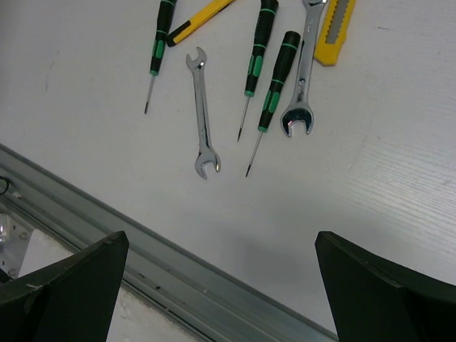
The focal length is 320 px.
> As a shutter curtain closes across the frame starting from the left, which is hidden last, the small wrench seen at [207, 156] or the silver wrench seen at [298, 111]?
the silver wrench
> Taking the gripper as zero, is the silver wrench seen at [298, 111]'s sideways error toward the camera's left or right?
right
